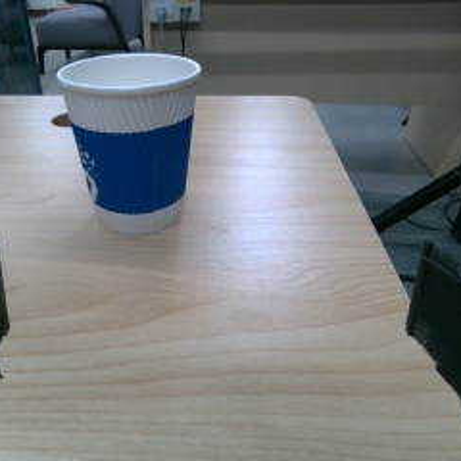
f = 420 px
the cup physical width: 0.065 m
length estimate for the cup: 0.111 m
